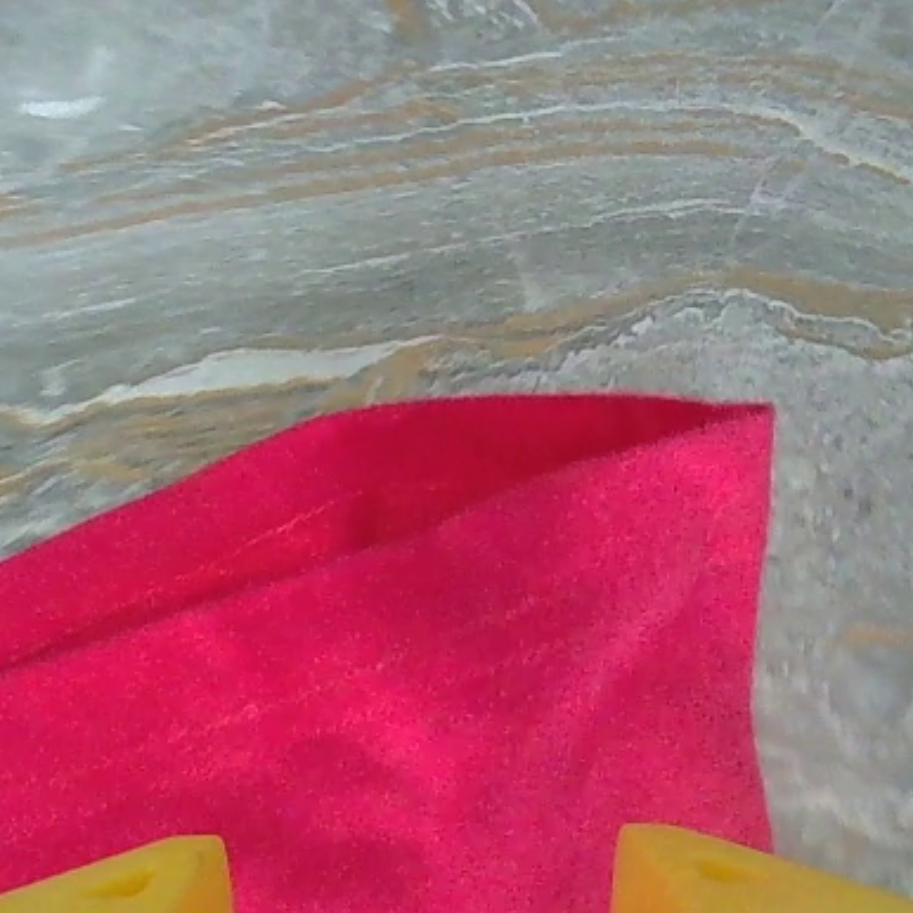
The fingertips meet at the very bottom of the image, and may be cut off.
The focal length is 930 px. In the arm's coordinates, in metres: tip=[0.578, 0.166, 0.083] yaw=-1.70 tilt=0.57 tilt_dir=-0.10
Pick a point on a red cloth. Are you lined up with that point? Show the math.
Red cloth: pixel (422, 644)
Spot straight below the gripper: (427, 793)
Error right in the picture ≈ -0.001 m
Error up in the picture ≈ 0.024 m
Picture right, in the arm's axes = (cos(yaw), sin(yaw)) = (cos(-1.70), sin(-1.70)) = (-0.129, -0.992)
Picture up, in the arm's axes = (-sin(yaw), cos(yaw)) = (0.992, -0.129)
Move = error right × picture right + error up × picture up = -0.001 × (-0.129, -0.992) + 0.024 × (0.992, -0.129) = (0.024, -0.002) m
New position = tip + move = (0.578, 0.166) + (0.024, -0.002) = (0.602, 0.164) m
Length of the move = √(0.024² + (-0.002)²) = 0.024 m
Lined up (within 0.02 m)? 0.024 ≥ 0.02, so no
